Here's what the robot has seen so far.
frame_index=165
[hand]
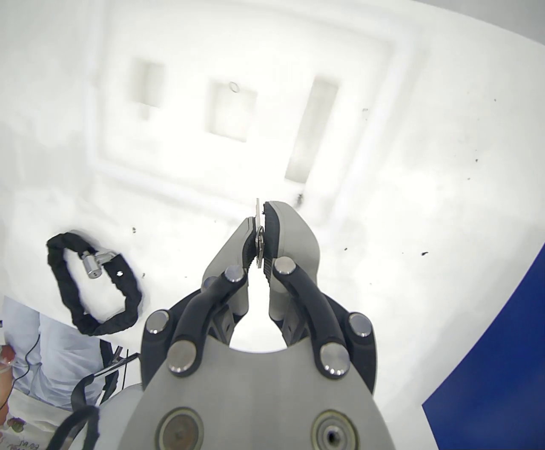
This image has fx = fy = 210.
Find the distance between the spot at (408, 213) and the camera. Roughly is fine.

238 mm

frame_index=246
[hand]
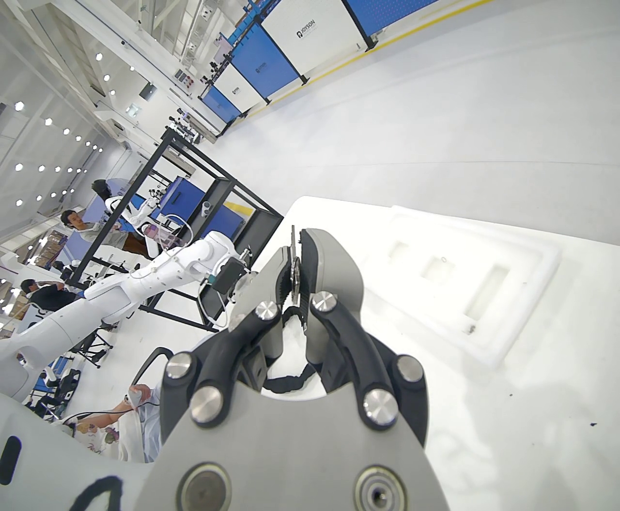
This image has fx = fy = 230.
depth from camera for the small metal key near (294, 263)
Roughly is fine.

121 mm

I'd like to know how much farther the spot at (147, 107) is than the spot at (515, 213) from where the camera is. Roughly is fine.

4520 mm

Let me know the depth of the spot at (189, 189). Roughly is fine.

2082 mm

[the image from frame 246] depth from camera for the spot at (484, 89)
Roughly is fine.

1384 mm

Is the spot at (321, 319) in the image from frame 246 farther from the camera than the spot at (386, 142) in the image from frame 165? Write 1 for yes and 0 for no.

0

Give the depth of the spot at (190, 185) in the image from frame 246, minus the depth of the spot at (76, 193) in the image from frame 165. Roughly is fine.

1786 mm

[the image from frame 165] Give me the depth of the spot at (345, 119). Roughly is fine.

195 mm

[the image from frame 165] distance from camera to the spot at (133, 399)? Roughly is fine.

441 mm

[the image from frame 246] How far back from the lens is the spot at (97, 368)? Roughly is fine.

3769 mm

